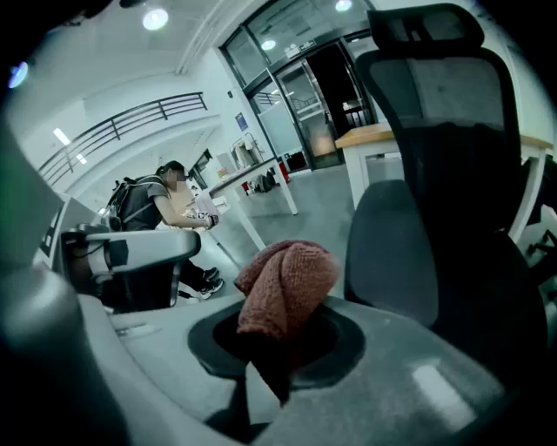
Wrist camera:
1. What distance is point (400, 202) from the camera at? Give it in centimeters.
About 13.6 centimeters.
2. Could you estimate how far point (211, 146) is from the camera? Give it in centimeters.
Roughly 375.3 centimeters.
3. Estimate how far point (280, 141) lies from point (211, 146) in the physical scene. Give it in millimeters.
2486 millimeters or so.
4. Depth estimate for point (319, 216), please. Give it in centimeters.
About 141.5 centimeters from the camera.
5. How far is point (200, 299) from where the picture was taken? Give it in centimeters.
The camera is 108.9 centimeters from point (200, 299).
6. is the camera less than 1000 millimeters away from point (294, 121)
No.
